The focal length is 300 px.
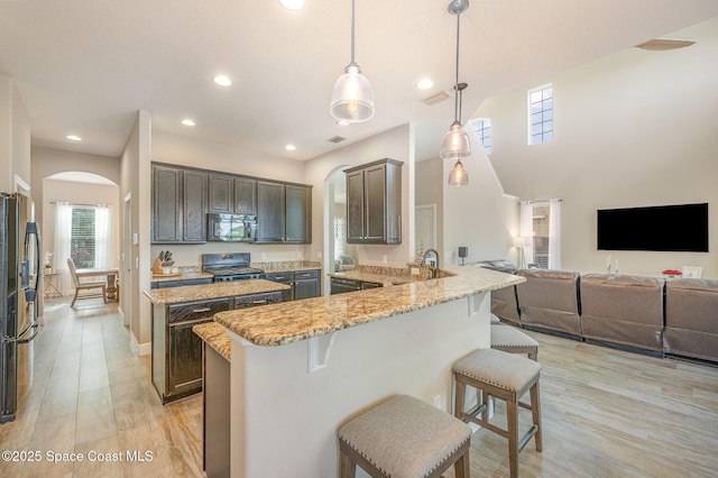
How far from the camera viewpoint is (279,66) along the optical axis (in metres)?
2.67

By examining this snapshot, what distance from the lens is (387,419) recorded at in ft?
4.28

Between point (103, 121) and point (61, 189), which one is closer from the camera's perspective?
point (103, 121)

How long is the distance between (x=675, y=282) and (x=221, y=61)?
5.31 metres

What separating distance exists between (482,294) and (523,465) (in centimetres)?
109

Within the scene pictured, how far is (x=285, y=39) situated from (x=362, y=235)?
2.66 m

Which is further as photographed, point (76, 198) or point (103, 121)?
point (76, 198)

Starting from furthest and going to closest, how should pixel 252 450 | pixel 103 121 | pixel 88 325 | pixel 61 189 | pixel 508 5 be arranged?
pixel 61 189 > pixel 88 325 > pixel 103 121 > pixel 508 5 > pixel 252 450

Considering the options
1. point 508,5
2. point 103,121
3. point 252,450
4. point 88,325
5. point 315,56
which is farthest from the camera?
point 88,325

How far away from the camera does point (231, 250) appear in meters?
5.07

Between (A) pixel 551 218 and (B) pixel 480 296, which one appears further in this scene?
(A) pixel 551 218

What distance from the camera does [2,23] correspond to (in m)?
2.13

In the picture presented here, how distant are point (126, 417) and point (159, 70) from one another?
9.94 feet

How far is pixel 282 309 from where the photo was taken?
1.38m

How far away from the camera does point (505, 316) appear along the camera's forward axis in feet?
15.8

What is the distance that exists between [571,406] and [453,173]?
2606 mm

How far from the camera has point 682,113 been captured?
6.08 m

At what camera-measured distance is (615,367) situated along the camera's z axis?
3.24m

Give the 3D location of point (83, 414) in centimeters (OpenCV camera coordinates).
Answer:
(-227, 145, 244)

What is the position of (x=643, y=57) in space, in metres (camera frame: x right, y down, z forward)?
(6.26, -3.99, 6.50)

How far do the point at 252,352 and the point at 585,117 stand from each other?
932cm

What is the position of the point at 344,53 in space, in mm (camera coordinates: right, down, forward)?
(-117, -1555, 2473)

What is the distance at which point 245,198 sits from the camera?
193 inches
